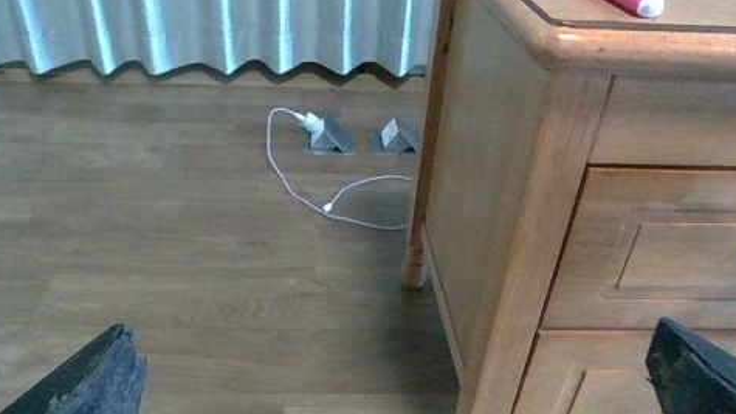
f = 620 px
| the drawer at [656, 241] lateral offset | 23.4 cm to the right. |
| gripper advance to level with the drawer at [656, 241] | 30.8 cm. |
